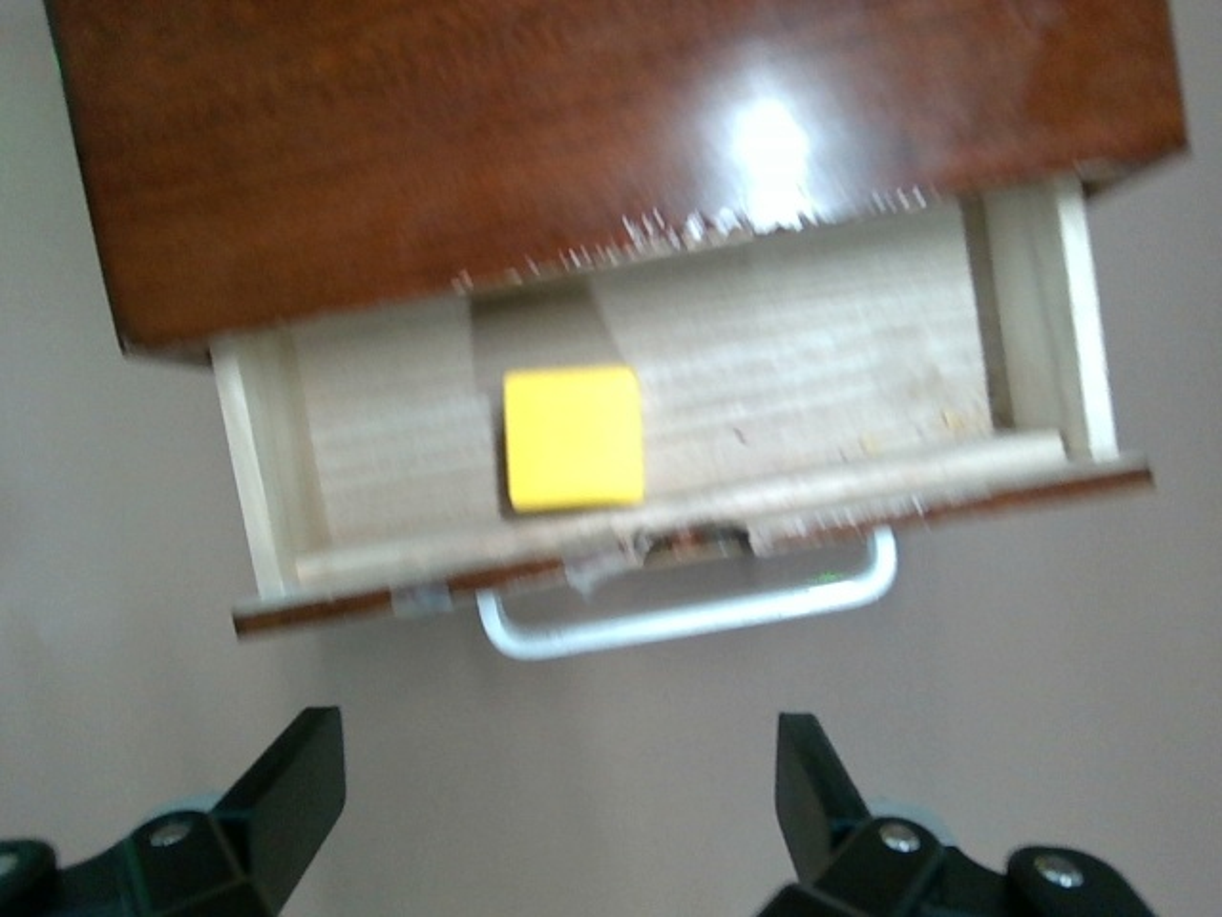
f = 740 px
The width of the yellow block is 48 mm.
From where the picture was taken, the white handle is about 293 mm away.
